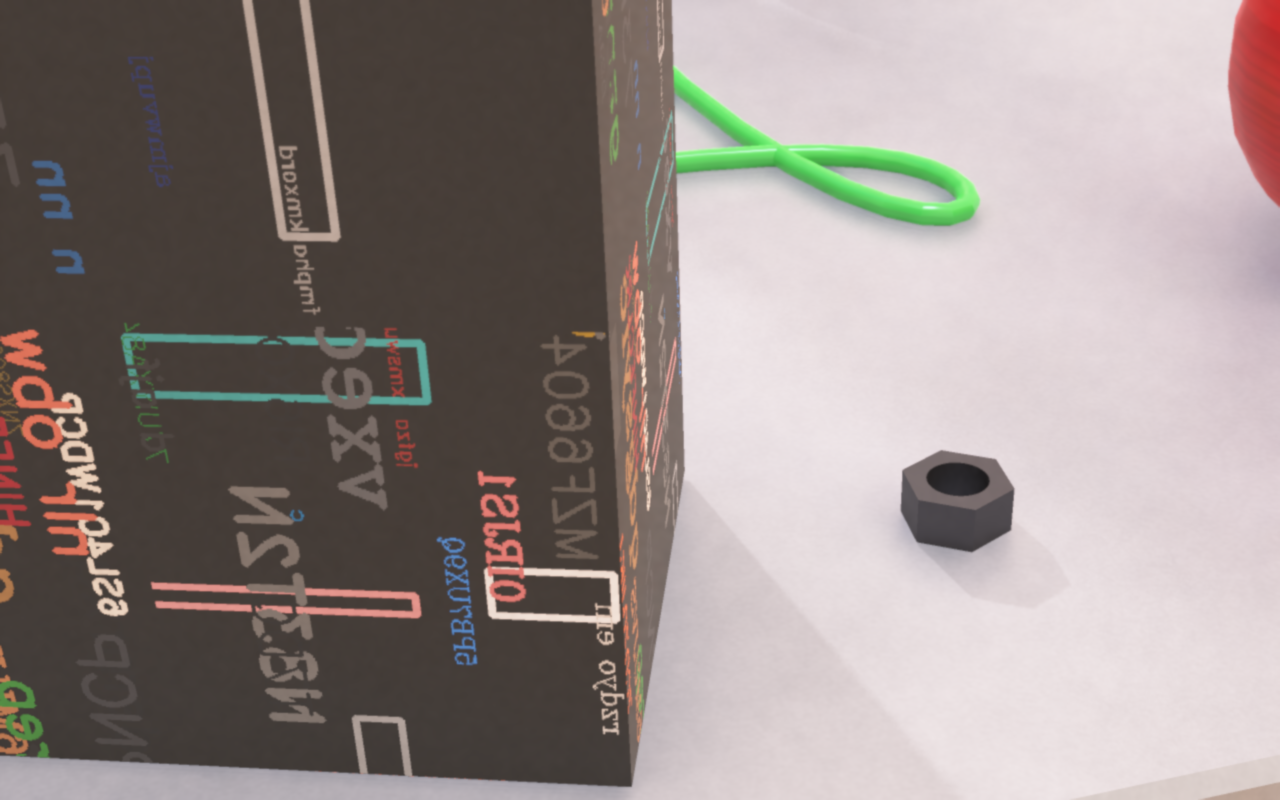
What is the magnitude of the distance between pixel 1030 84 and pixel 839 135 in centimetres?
5.0

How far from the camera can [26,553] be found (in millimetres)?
183

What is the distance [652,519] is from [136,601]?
58 mm

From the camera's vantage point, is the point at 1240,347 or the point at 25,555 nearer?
the point at 25,555

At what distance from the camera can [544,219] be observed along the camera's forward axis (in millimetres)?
157

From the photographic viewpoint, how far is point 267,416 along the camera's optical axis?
0.562 feet

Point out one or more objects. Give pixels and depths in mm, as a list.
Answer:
- nut (957,500): 225 mm

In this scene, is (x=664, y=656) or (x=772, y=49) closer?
(x=664, y=656)

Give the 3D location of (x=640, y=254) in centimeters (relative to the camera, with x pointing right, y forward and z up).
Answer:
(0.0, 18.6, 1.5)

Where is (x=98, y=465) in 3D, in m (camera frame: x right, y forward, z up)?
(-0.054, 0.176, -0.007)

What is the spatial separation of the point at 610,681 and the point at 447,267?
0.05 m

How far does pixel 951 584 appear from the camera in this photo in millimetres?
221

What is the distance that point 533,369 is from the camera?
0.17 metres

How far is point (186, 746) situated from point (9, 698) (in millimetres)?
20

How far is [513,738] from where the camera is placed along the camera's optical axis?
0.19 meters

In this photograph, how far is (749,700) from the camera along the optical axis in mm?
203

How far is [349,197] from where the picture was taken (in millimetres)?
158
